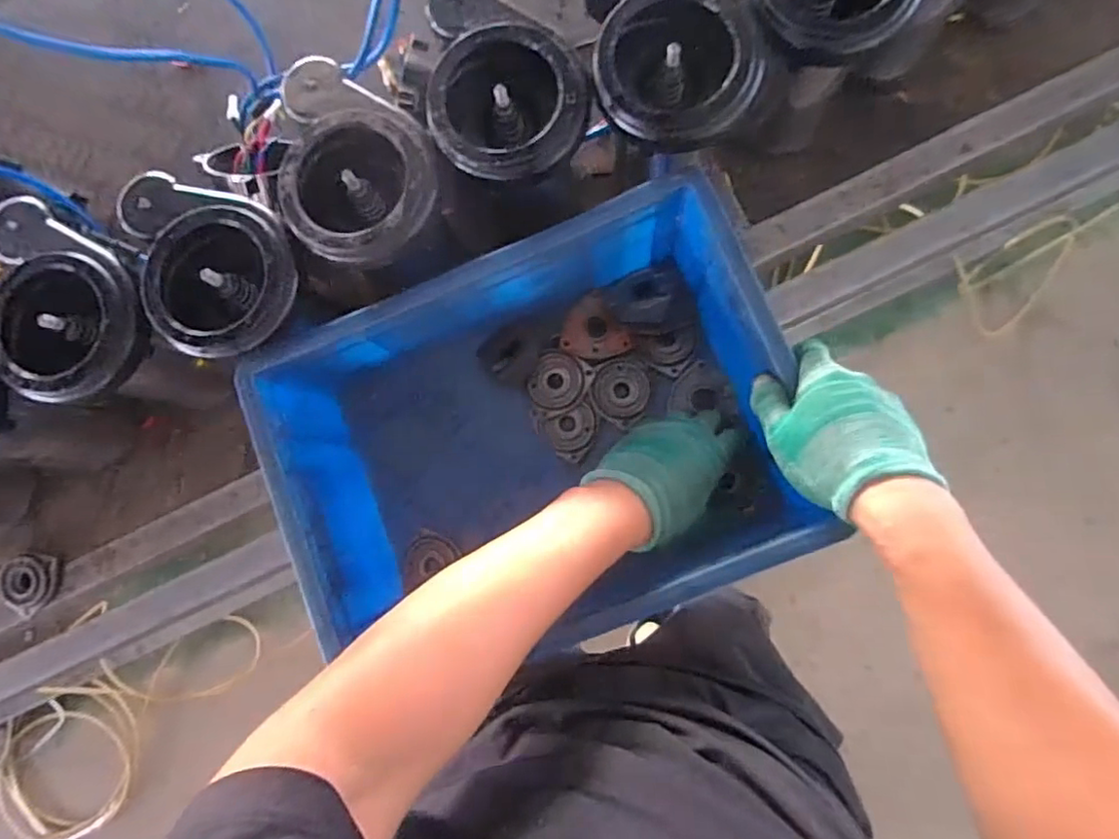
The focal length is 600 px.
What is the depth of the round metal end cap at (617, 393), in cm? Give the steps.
Edges: (622, 358), (622, 429)
Real size: about 6.8 cm
Size in the image = 429 - 358 = 71 px
Depth = focal length * real size / size in the image = 600 * 6.8 / 71 = 57.5 cm
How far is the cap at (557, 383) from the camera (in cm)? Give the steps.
Edges: (555, 351), (555, 414)
Real size: about 6.0 cm
Size in the image = 414 - 351 = 63 px
Depth = focal length * real size / size in the image = 600 * 6.0 / 63 = 57.1 cm
